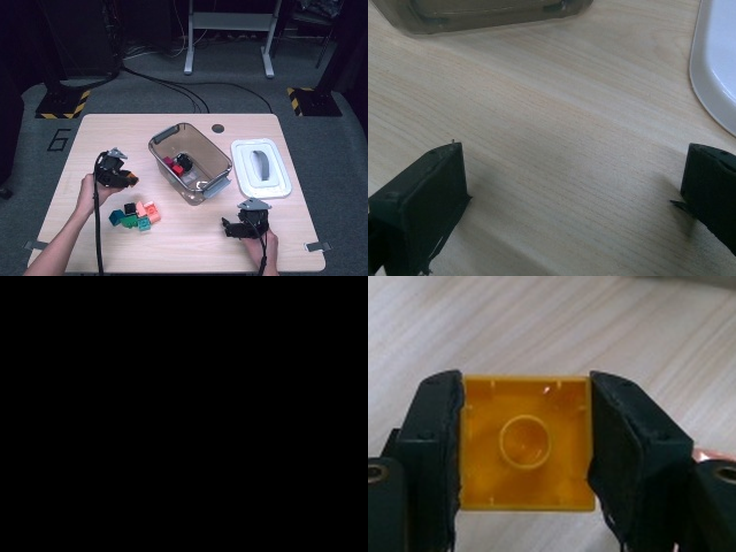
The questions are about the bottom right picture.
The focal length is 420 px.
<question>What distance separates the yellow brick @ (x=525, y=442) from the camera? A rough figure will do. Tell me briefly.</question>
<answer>It's roughly 0.10 metres from the lens.</answer>
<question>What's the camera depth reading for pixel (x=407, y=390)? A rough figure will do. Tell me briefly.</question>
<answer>Maybe 0.17 metres.</answer>
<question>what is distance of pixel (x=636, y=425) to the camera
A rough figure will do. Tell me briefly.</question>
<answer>0.08 metres from the camera.</answer>
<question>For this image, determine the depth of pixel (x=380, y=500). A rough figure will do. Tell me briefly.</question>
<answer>0.06 metres.</answer>
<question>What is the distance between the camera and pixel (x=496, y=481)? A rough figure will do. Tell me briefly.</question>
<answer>I'd estimate 0.10 metres.</answer>
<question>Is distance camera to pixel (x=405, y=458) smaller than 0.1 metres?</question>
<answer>yes</answer>
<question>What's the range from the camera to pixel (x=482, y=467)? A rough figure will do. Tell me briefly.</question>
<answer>The camera is 0.10 metres from pixel (x=482, y=467).</answer>
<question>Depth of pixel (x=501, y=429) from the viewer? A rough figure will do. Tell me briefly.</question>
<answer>0.10 metres or so.</answer>
